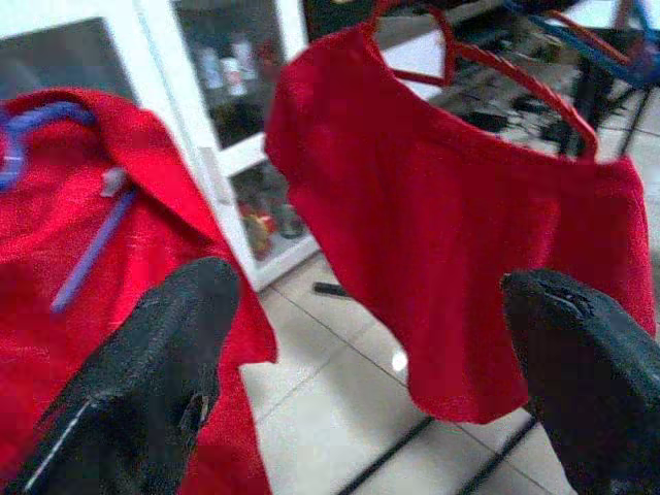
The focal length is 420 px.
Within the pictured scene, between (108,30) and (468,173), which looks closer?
(468,173)

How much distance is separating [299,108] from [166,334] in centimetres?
37.4

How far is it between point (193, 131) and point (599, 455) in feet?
2.914

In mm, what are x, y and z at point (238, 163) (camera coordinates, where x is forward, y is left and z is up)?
(954, 212, 186)

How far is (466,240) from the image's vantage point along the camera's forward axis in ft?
1.183

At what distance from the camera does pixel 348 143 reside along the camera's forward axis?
1.321 feet

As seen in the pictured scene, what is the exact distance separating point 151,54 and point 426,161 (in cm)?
63.1

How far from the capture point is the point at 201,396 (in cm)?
7.9

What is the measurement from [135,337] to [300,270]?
1.194 meters

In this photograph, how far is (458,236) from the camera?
14.31 inches

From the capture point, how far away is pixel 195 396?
0.076 metres

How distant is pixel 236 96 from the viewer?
93.7 centimetres

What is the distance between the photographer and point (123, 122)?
273mm

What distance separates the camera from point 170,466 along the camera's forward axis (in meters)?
0.070

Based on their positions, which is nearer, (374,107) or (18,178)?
(18,178)

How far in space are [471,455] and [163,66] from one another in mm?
935

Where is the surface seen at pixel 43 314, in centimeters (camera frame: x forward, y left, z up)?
(22.6, 15.5, -3.7)

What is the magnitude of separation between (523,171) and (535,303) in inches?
9.73

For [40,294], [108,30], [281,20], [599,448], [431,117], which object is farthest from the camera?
[281,20]

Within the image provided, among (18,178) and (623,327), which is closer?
(623,327)

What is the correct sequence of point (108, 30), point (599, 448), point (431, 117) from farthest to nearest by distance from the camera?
point (108, 30)
point (431, 117)
point (599, 448)

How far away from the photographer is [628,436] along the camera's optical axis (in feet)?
0.208

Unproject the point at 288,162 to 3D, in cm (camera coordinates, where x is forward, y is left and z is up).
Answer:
(46.9, 4.9, 9.3)
